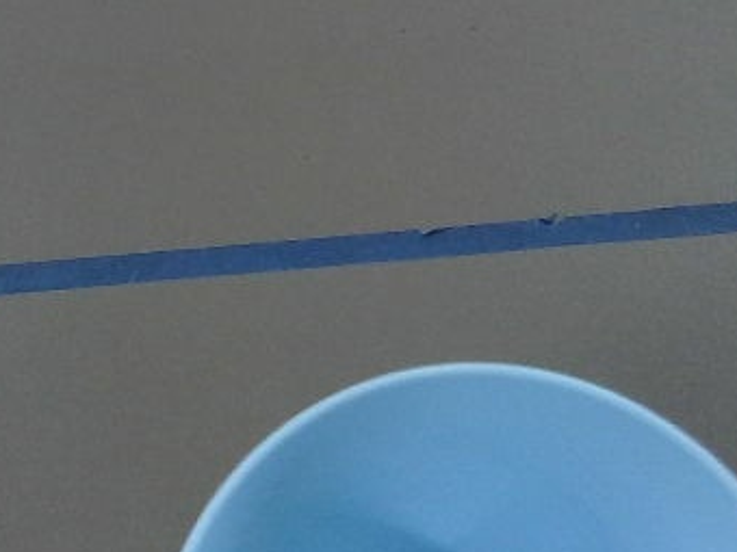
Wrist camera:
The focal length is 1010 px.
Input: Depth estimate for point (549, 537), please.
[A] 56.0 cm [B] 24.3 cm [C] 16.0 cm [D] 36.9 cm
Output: [C] 16.0 cm
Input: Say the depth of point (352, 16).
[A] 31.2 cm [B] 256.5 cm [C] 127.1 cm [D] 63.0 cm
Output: [A] 31.2 cm
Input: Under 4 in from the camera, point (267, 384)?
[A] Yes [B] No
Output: [B] No
